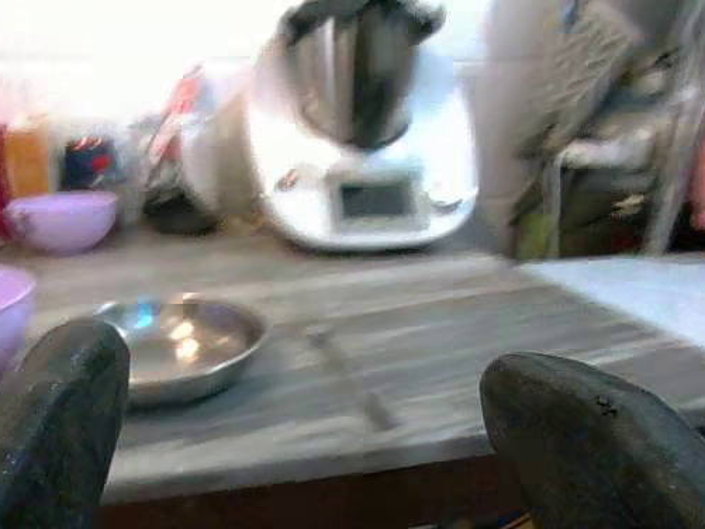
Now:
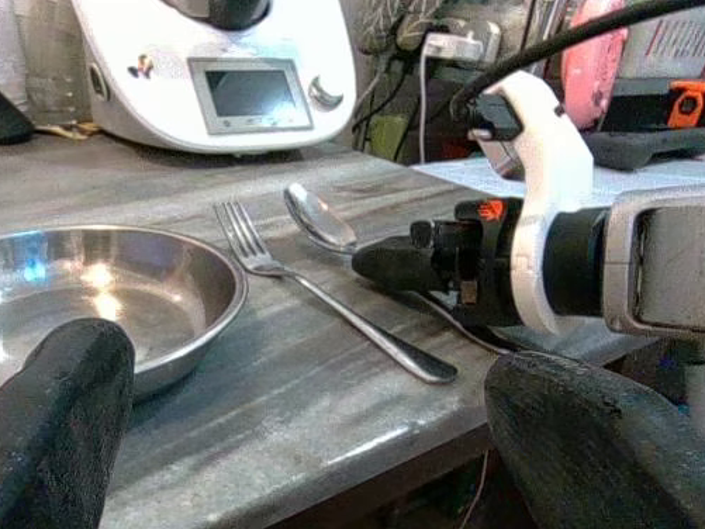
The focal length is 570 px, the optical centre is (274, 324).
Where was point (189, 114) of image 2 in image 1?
[320, 218]
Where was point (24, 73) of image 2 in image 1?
[217, 184]
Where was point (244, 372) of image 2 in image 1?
[250, 400]
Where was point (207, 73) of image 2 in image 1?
[341, 185]
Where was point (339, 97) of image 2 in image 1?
[456, 203]
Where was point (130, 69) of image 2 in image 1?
[280, 182]
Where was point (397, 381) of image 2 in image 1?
[350, 421]
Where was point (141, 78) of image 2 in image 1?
[287, 188]
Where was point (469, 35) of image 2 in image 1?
[615, 142]
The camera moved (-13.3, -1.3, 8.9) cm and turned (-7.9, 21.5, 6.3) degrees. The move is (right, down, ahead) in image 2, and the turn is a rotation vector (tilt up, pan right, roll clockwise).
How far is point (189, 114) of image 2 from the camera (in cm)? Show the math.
Same point in image 1: (320, 218)
Lens distortion: small
With the camera's turn undone = (320, 218) rotated by (7.9, -21.5, -6.3) degrees = (81, 134)
Parallax in x = 81 − 189 = -108 px
Pixels from centre = 81 − 274 = -193 px
Depth = (focal length × move right − pixels from centre × move ahead) / parallax = (570 × (-13.3) − (-193) × 8.9) / (-108) = (-7581 − (-1717.7)) / (-108) = -5863.3 / (-108) = 54.3 cm
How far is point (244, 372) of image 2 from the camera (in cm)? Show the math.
Same point in image 1: (250, 400)
Lens distortion: small
With the camera's turn undone = (250, 400) rotated by (7.9, -21.5, -6.3) degrees = (28, 338)
Parallax in x = 28 − 244 = -216 px
Pixels from centre = 28 − 274 = -246 px
Depth = (focal length × move right − pixels from centre × move ahead) / parallax = (570 × (-13.3) − (-246) × 8.9) / (-216) = (-7581 − (-2189.4)) / (-216) = -5391.6 / (-216) = 25.0 cm
